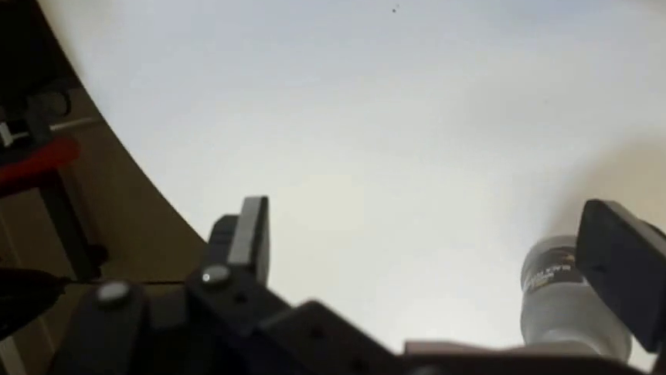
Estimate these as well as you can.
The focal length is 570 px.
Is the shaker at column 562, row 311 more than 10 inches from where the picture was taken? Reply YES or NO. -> NO
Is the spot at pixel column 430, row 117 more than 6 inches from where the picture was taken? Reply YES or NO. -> YES
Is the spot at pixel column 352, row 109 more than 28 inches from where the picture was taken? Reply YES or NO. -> NO
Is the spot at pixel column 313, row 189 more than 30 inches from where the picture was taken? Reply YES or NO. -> NO
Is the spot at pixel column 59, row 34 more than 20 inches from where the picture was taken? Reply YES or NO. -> NO
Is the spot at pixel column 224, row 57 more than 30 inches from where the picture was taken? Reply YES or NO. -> NO
